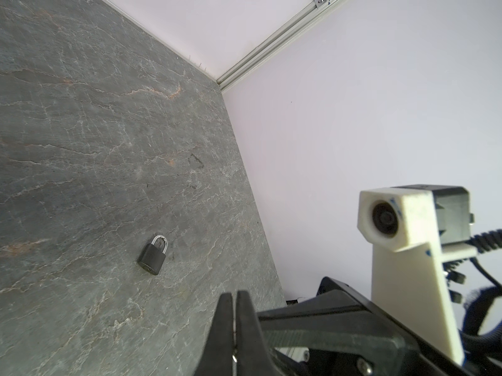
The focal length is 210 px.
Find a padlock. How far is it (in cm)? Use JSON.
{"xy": [152, 257], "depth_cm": 29.1}
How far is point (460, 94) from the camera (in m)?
0.460
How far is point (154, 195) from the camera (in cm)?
34.5
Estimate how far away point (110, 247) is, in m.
0.263
